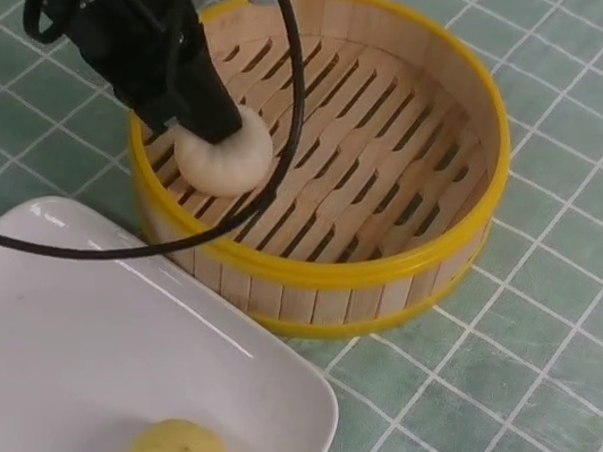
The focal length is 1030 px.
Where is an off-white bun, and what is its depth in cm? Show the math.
Position in the image: (222, 168)
Opposite edges: (180, 172), (271, 139)
Size in pixels = √((271 − 180)² + (172 − 139)²) = 97 px
Real size ≈ 5.6 cm
Distance = focal length × real size / size in pixels = 1030 × 5.6 / 97 = 59.5 cm
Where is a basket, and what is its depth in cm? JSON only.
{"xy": [358, 249], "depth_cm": 59.5}
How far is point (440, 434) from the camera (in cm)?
56.3
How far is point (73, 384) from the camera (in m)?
0.565
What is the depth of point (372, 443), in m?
0.559
